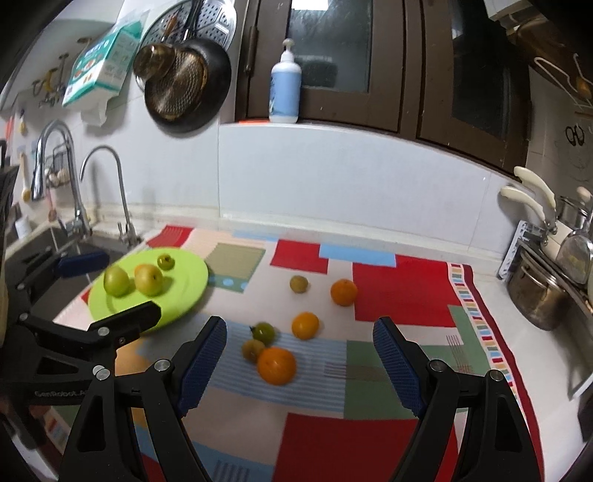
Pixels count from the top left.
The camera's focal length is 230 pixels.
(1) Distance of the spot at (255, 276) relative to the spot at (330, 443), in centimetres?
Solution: 28.6 cm
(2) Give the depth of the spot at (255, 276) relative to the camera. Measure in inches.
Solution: 15.2 in
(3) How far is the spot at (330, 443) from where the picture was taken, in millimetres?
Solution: 160 mm
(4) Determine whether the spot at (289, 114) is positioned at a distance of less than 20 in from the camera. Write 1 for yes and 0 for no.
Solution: 1
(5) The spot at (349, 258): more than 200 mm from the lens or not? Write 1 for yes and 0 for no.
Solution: 1
